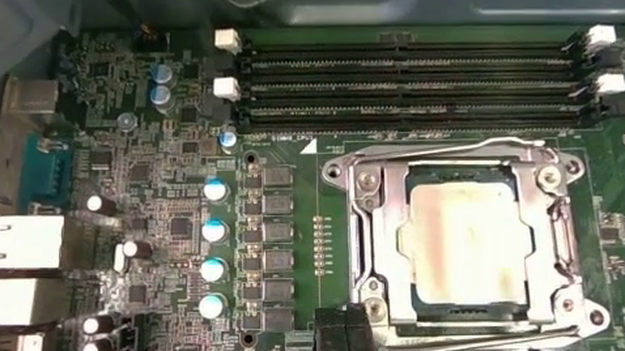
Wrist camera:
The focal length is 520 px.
### the silver cpu cover, width
Tell me briefly.
Around 83 mm, I'd say.

### In this picture, how far from the camera is the silver cpu cover? Tell me briefly.
Somewhere near 185 mm.

